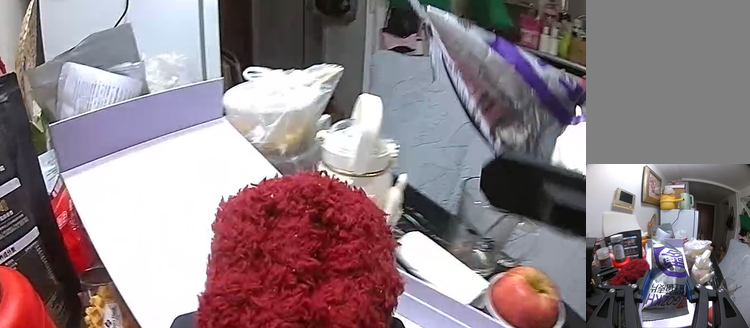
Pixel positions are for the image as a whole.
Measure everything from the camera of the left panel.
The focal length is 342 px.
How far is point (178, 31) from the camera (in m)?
0.826
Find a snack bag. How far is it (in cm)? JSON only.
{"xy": [507, 88], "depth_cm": 8.0}
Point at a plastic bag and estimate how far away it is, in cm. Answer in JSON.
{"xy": [279, 105], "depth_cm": 43.2}
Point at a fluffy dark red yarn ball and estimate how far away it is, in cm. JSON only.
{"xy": [298, 322], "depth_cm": 7.3}
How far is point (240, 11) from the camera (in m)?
3.357
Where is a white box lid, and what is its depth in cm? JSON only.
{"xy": [153, 200], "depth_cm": 32.3}
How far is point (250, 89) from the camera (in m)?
0.454
